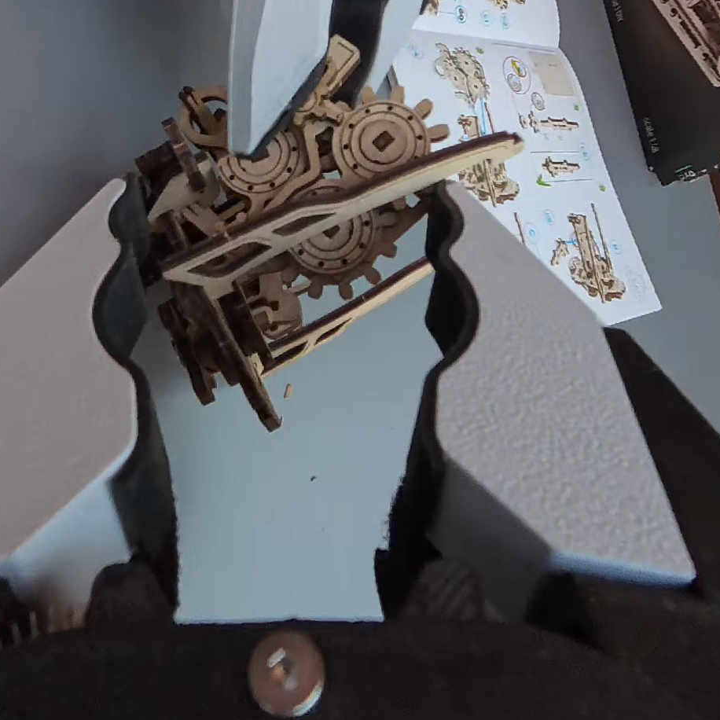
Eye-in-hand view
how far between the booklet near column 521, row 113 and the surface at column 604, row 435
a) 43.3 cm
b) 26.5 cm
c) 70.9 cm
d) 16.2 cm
b
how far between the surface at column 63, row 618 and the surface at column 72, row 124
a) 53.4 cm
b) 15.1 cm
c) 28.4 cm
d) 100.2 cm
b
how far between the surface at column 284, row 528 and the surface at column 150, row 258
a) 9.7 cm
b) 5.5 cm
a
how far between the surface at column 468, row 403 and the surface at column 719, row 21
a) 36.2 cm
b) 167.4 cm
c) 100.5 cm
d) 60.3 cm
a
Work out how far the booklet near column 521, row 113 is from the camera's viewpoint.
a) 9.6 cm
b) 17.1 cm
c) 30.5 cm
c
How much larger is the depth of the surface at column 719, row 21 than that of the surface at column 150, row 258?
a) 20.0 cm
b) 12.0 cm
a
